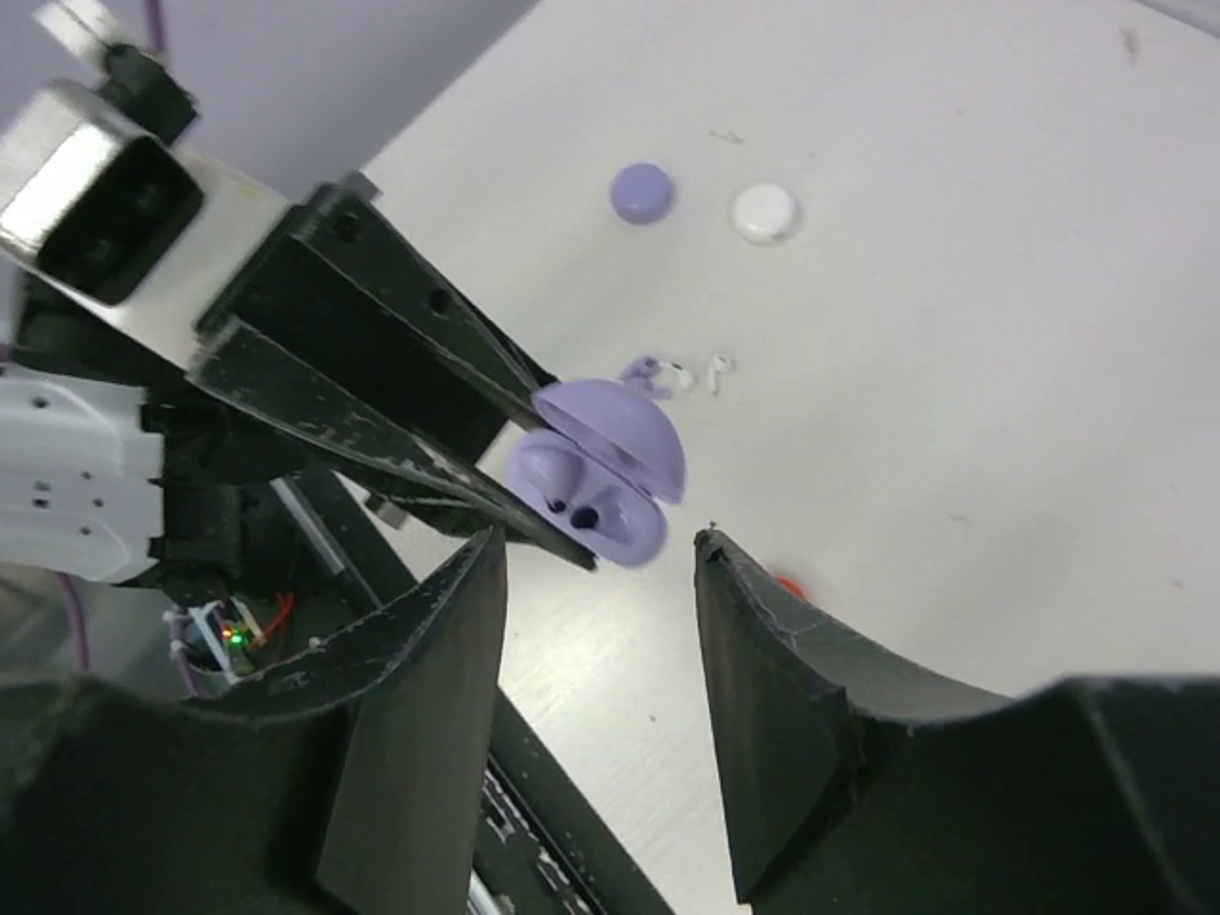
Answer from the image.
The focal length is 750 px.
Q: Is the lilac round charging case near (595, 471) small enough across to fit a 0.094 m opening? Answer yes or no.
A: yes
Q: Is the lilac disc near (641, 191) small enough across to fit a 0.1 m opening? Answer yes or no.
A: yes
